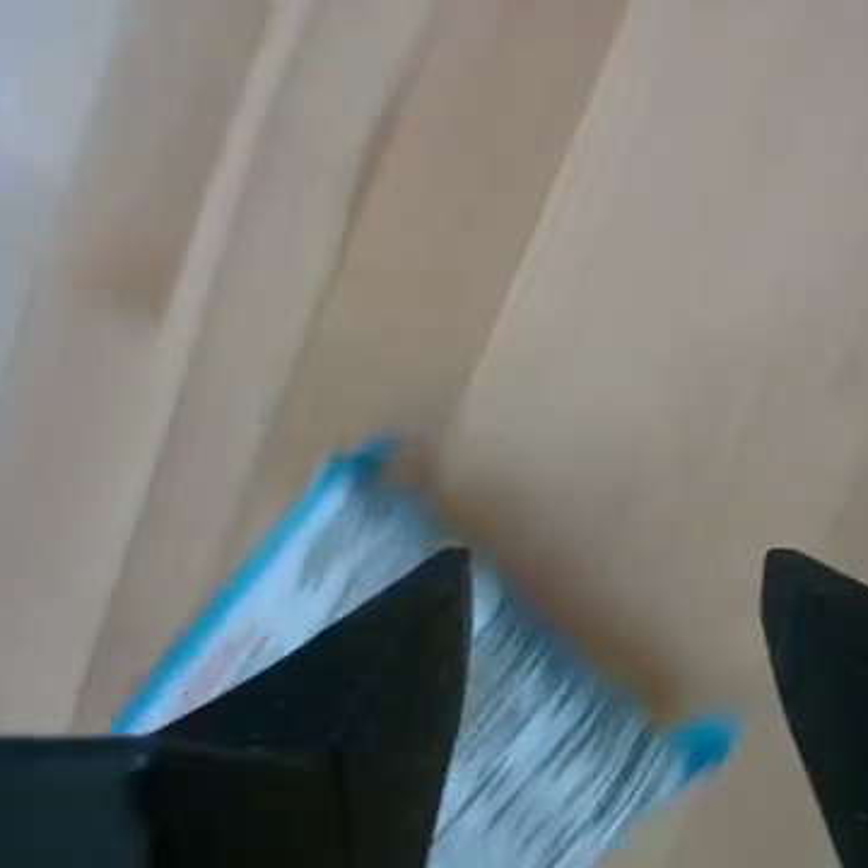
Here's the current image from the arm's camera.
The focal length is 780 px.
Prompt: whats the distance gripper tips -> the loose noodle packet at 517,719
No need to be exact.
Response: 4 inches.

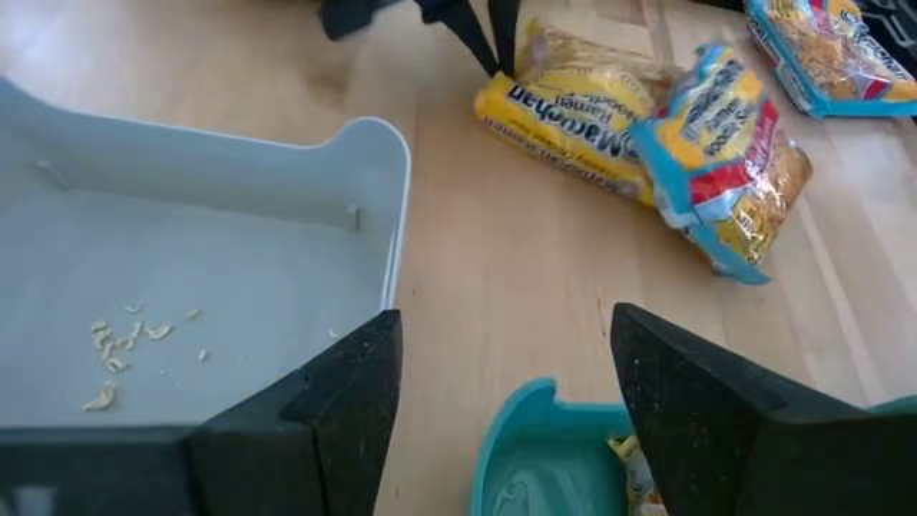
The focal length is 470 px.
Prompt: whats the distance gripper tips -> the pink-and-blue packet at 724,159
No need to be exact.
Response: 8 inches.

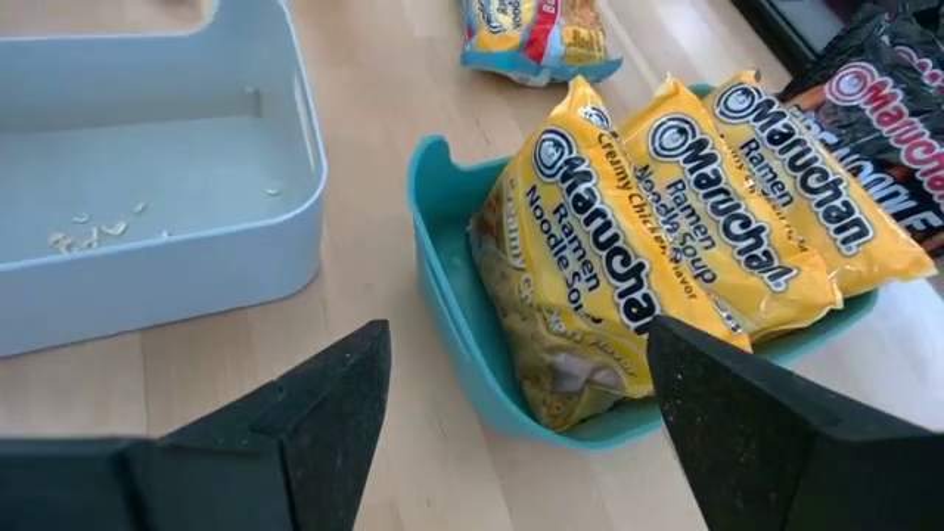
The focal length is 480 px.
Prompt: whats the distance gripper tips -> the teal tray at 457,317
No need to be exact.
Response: 3 inches.

